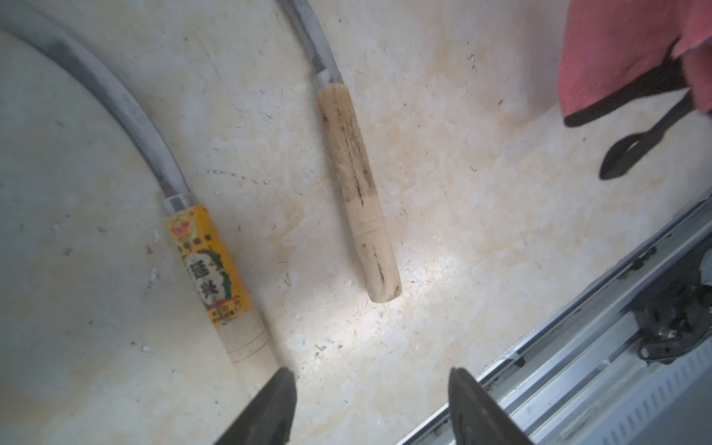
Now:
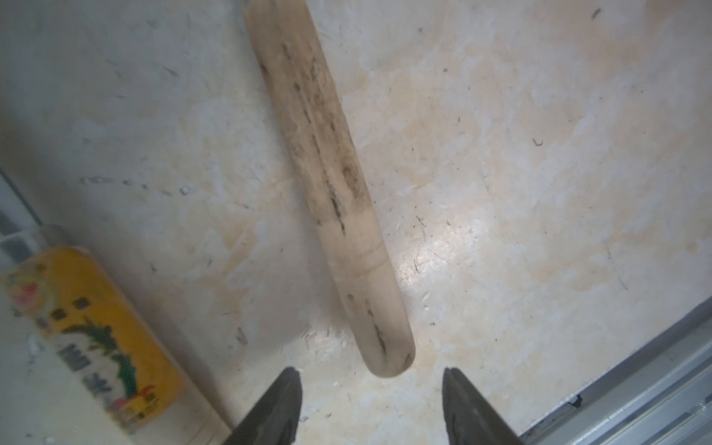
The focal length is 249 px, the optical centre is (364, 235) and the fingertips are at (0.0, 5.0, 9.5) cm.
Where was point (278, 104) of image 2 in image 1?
[331, 136]
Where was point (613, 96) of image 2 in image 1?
[516, 146]
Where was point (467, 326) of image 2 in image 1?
[436, 285]
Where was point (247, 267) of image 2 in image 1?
[297, 232]
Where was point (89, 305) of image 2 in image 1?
[211, 239]
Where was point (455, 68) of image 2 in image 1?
[424, 125]
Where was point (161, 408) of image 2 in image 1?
[242, 311]
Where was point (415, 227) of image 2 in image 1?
[401, 214]
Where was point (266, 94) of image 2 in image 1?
[319, 131]
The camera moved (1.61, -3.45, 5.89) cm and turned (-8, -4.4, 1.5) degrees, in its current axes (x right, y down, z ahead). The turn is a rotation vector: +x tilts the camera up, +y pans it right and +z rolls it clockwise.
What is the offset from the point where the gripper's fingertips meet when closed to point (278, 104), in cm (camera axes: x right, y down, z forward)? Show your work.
Same point in image 1: (331, 136)
Lens distortion: small
Without the rotation = (331, 136) rotated by (8, 4.4, -1.5) degrees = (346, 95)
Shift in x = 346 - 278 = 68 px
Pixels from centre = 346 - 364 = -18 px
Depth = (focal length * move right - pixels from centre * move ahead) / shift = (249 * 1.61 - (-18) * 5.89) / 68 = (400.89 - (-106.02)) / 68 = 506.91 / 68 = 7.5 cm
Right of the camera: about -2.6 cm
Down from the camera: about -3.7 cm
From the fingertips = (right, down, depth) - fingertips = (-2.6, -3.7, 7.5) - (0.0, 5.0, 9.5) = (-2.6, -8.7, -2.0) cm
Would closing now pinch that exact spot? no
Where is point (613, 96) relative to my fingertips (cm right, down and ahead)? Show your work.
Same point in image 1: (516, 146)
Lens distortion: small
Without the rotation = (516, 146) rotated by (8, 4.4, -1.5) degrees = (552, 93)
Shift in x = 552 - 613 = -61 px
Pixels from centre = 552 - 364 = 188 px
Depth = (focal length * move right - pixels from centre * move ahead) / shift = (249 * 1.61 - 188 * 5.89) / (-61) = (400.89 - 1107.32) / (-61) = -706.43 / (-61) = 11.6 cm
Right of the camera: about 11.6 cm
Down from the camera: about -6.1 cm
From the fingertips = (right, down, depth) - fingertips = (11.6, -6.1, 11.6) - (0.0, 5.0, 9.5) = (11.6, -11.1, 2.1) cm
Would closing now pinch that exact spot? no
